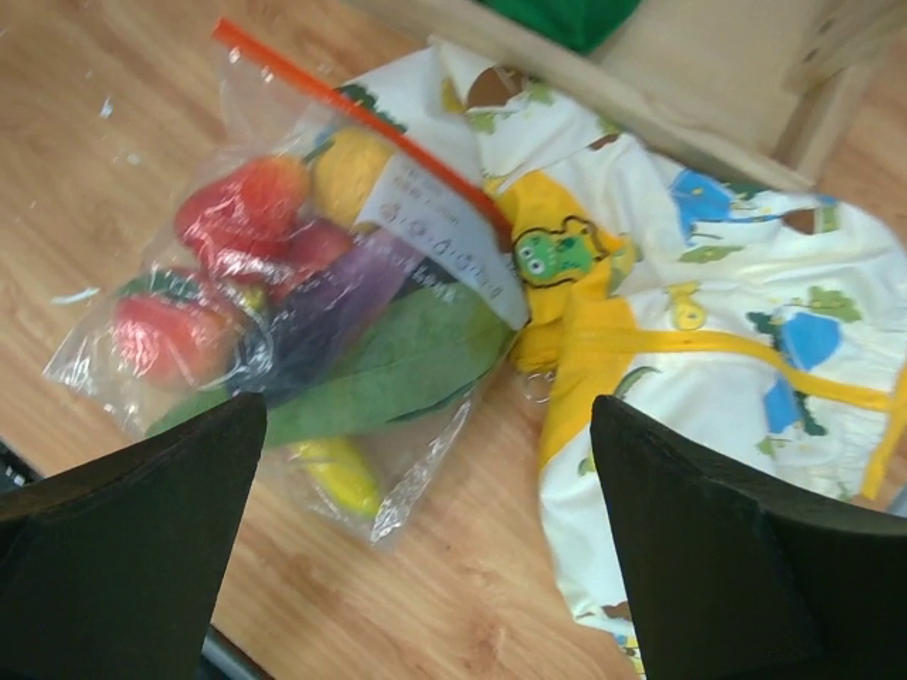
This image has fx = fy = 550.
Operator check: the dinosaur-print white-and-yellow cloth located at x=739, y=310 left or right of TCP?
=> right
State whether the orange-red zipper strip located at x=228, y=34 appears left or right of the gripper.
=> left
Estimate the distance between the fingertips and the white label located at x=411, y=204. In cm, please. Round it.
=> 19 centimeters
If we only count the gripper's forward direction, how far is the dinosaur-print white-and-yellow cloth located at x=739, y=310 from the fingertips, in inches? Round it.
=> 6 inches
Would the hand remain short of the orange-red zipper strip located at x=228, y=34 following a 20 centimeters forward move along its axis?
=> yes
